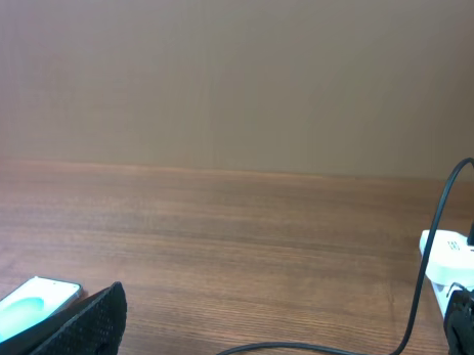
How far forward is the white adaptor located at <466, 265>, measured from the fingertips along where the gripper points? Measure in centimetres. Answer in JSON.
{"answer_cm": 18.5}
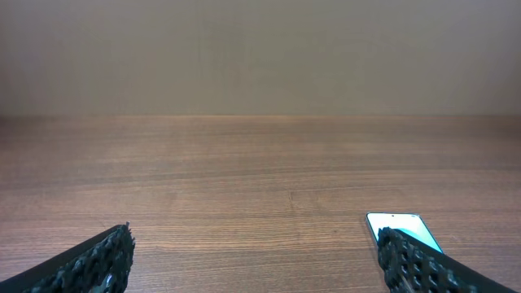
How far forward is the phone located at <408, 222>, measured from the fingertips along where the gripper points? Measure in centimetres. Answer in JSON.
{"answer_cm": 18.4}
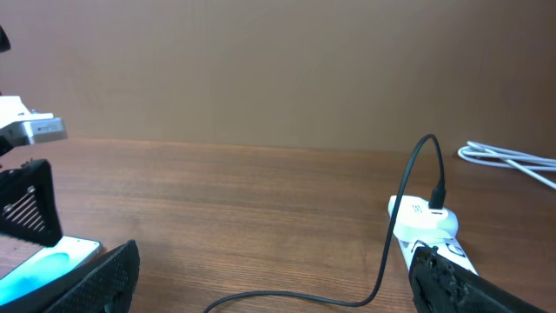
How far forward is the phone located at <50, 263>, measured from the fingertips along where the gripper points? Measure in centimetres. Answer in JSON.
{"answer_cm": 16.8}
